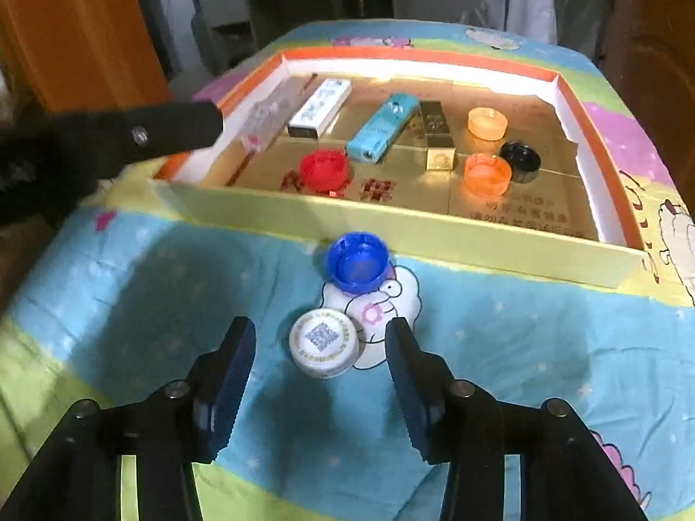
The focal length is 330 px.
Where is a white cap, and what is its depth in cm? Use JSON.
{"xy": [324, 340], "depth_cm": 13.6}
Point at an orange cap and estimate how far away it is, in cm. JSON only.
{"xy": [485, 175], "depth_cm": 18.5}
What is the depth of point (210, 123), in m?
0.11
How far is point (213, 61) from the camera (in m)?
1.98
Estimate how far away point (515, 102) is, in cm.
25.4
